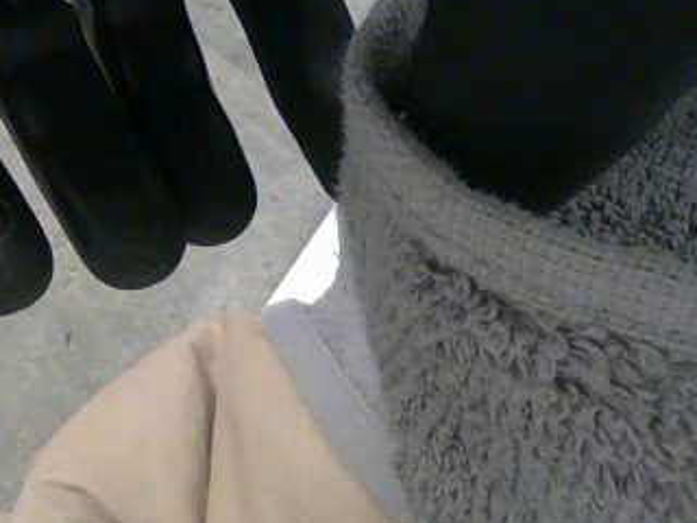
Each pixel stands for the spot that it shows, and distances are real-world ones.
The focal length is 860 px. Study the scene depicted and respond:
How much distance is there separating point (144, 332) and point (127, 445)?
218mm

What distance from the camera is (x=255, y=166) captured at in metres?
0.600

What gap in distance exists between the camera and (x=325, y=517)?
26.5 cm

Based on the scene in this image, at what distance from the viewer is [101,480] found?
0.339 m

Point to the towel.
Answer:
(619,489)

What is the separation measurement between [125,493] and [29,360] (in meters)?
0.237

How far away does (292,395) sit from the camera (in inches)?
12.44

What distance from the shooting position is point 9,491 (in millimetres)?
534

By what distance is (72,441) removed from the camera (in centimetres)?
36.4

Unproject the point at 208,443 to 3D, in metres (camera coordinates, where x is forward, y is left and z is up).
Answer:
(0.364, 0.061, -0.079)

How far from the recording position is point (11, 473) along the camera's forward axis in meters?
0.534

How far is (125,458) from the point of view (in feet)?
1.148

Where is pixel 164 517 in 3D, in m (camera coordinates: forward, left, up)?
(0.331, 0.073, -0.102)
